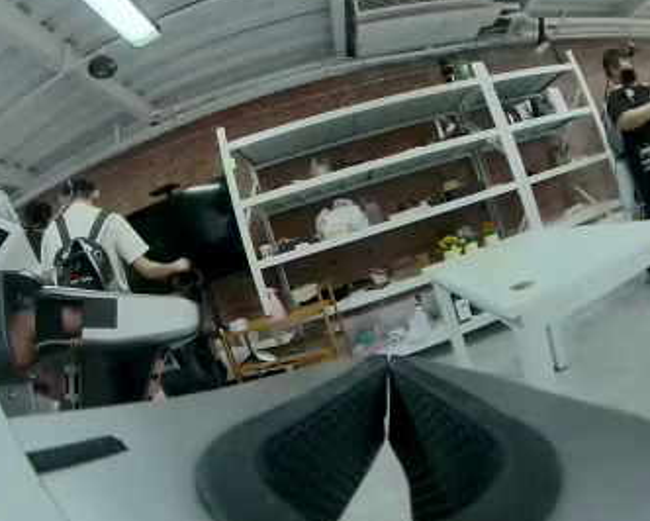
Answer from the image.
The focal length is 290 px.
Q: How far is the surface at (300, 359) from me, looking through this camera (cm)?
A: The camera is 168.2 centimetres from the surface at (300, 359).
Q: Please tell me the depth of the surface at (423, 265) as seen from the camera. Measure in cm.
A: It's roughly 219.7 centimetres from the lens.
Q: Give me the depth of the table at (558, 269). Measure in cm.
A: Around 57.9 centimetres.
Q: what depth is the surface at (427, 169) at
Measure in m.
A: I'd say 2.427 metres.
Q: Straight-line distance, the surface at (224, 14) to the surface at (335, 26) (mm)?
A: Estimated: 891 millimetres.
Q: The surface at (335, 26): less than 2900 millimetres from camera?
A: Yes.
